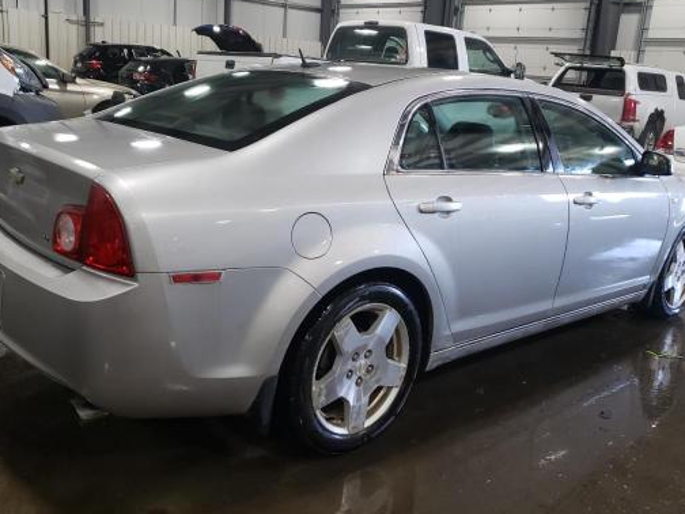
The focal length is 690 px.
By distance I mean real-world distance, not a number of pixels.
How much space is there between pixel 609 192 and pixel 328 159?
71.4 inches

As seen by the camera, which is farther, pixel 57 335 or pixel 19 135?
pixel 19 135

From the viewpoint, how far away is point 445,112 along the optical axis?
295cm

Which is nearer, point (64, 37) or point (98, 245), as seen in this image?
point (98, 245)

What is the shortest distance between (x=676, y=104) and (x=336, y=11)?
43.7 feet

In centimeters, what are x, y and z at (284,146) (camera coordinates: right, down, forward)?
(-21, -40, 245)

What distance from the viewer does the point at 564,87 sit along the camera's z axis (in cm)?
1241

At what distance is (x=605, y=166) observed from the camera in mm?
3713

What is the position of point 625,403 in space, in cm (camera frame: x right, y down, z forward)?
(139, 72, 340)

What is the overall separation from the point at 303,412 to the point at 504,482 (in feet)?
2.72

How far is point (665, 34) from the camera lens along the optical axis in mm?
15418

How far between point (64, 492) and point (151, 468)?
310 mm

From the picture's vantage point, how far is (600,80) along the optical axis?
12.0 meters

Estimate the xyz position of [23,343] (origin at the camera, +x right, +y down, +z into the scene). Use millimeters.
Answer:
(-1070, 289, 2321)

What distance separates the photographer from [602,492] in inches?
104

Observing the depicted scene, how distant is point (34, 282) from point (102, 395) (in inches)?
17.0

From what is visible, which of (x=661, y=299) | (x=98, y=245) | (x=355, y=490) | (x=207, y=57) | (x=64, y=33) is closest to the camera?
(x=98, y=245)

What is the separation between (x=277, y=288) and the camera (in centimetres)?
227

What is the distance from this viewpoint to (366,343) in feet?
8.71

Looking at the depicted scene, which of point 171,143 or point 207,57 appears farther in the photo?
point 207,57

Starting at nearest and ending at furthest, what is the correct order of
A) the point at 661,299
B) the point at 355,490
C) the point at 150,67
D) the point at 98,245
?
the point at 98,245, the point at 355,490, the point at 661,299, the point at 150,67

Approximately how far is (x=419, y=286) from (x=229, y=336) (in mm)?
882

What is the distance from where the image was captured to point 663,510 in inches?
101
